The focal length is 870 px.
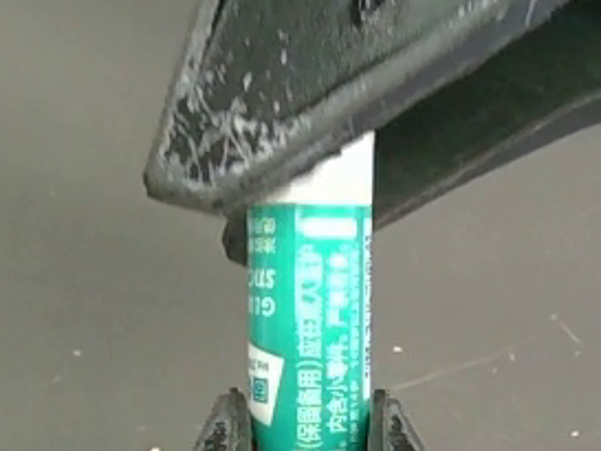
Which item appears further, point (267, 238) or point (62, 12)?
point (62, 12)

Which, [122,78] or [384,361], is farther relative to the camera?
[384,361]

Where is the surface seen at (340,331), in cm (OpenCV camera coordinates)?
(0.6, 1.6, 12.7)

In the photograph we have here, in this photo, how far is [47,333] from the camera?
0.439 meters

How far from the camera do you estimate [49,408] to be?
0.434m

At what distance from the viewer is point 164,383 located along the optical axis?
0.469m

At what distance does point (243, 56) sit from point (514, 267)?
0.536 metres

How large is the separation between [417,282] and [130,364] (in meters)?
0.206

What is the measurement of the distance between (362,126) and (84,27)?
384mm

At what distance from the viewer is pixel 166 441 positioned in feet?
1.527

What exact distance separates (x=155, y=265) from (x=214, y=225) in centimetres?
4.3

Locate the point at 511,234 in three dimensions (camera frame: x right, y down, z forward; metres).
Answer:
(0.156, 0.007, 0.631)

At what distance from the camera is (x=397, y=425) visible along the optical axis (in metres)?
0.126

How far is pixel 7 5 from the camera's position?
1.477 feet

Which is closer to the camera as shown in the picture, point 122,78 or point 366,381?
point 366,381

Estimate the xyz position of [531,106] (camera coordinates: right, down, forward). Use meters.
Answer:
(0.042, -0.022, 0.158)

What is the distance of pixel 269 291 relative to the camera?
128 mm

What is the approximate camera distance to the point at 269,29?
0.122 metres

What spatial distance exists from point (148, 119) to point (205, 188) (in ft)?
1.227

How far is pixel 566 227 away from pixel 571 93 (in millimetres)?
531

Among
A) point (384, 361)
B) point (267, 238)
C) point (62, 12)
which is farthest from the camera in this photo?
point (384, 361)

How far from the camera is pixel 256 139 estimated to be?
0.119 m

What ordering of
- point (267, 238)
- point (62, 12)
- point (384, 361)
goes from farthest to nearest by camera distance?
point (384, 361)
point (62, 12)
point (267, 238)
